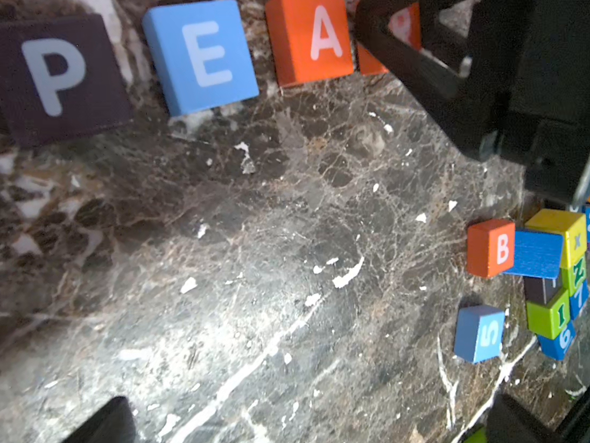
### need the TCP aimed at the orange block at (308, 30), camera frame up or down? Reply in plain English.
Up, toward the orange block at (308, 30).

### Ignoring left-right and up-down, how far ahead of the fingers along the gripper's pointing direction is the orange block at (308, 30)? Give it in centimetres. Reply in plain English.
Roughly 9.0 cm.

